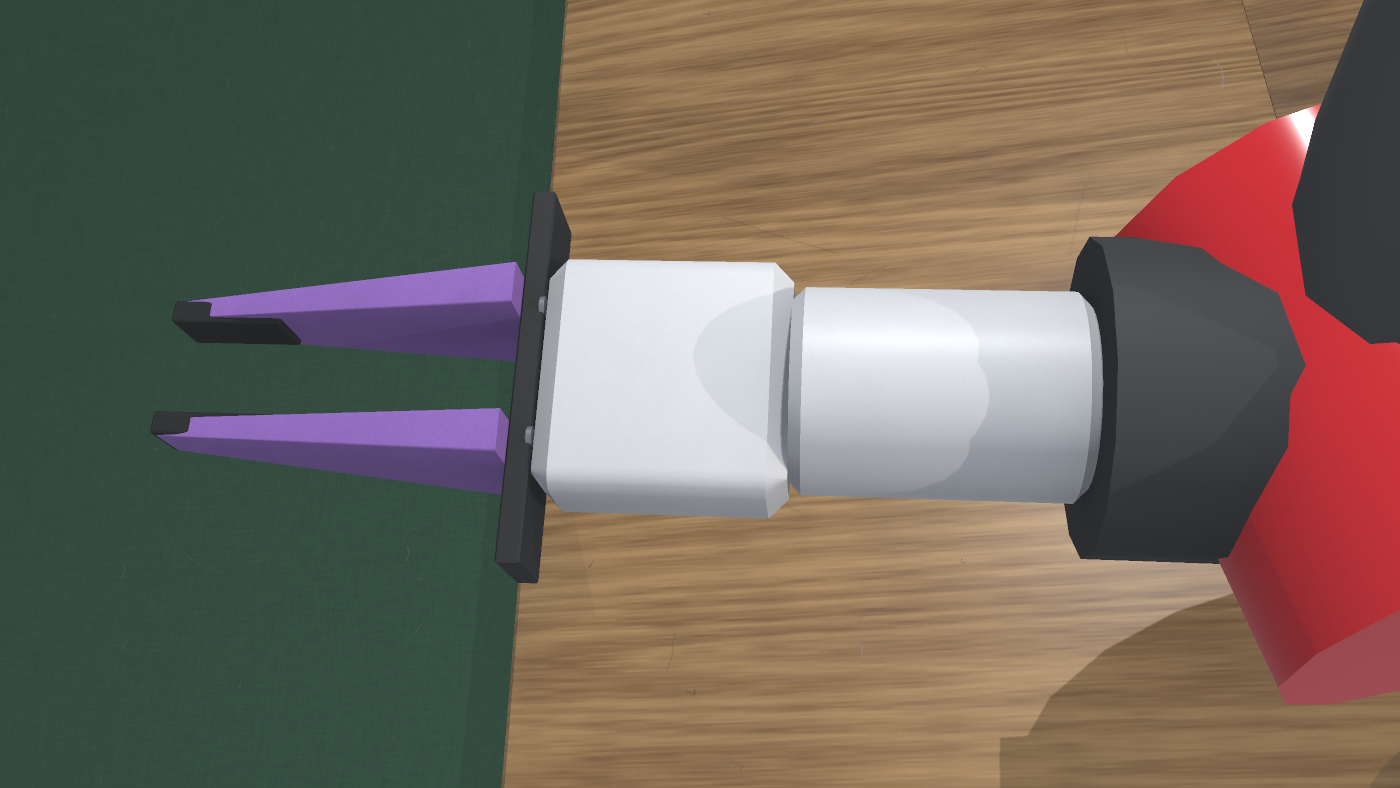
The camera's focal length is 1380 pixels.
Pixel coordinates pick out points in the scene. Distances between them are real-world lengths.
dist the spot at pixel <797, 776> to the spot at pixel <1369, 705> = 188 millimeters.
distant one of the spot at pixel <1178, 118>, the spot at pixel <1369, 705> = The spot at pixel <1178, 118>.
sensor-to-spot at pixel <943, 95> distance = 586 millimeters.
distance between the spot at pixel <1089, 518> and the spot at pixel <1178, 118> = 288 millimeters.
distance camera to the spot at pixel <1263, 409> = 293 millimeters.
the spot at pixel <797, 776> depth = 476 millimeters.
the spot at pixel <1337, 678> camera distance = 313 millimeters.
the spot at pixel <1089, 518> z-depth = 324 millimeters.
